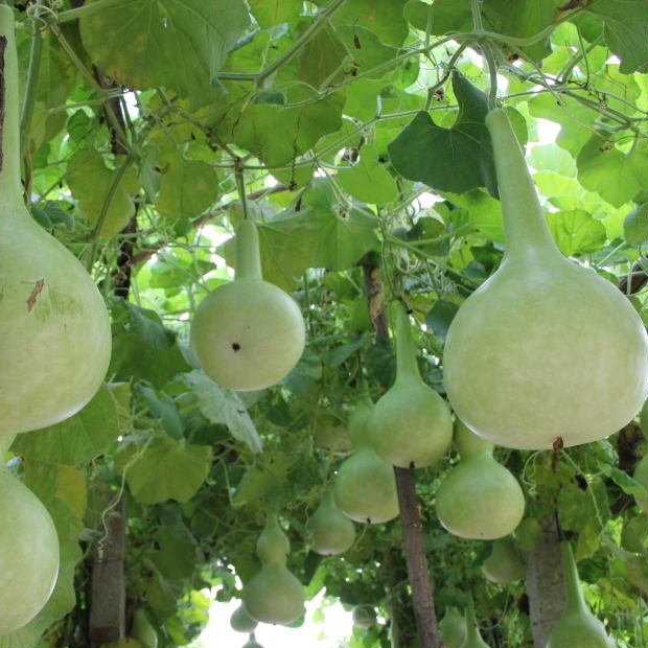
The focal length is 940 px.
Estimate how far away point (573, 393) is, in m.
0.75
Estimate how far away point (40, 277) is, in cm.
68.4
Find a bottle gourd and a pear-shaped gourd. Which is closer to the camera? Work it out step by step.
Bottle gourd: pixel (542, 333), depth ≈ 76.4 cm
Pear-shaped gourd: pixel (33, 307), depth ≈ 67.4 cm
Compare the depths: 67.4 < 76.4
Closer: pear-shaped gourd
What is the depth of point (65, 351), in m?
0.68
